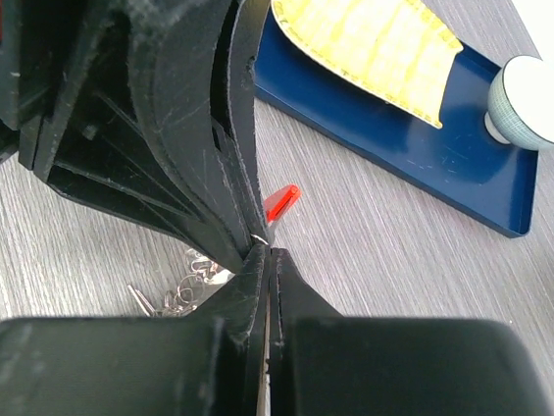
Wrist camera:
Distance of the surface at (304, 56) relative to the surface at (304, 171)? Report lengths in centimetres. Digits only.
12.4
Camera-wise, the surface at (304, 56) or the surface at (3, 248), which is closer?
surface at (3, 248)
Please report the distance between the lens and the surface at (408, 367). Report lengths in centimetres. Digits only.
3.2
